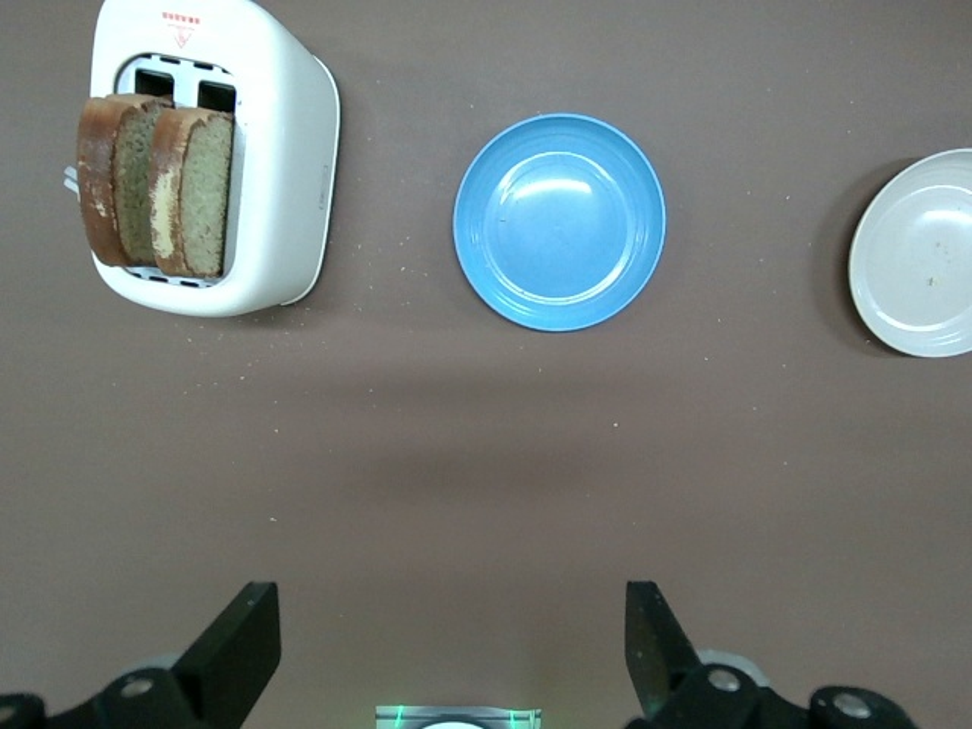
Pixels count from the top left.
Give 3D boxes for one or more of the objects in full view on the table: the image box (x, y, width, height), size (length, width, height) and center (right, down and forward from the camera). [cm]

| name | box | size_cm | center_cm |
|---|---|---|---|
| blue plate | [454, 114, 211, 217] | [19.3, 19.2, 2.1] | [6.9, -13.2, 56.3] |

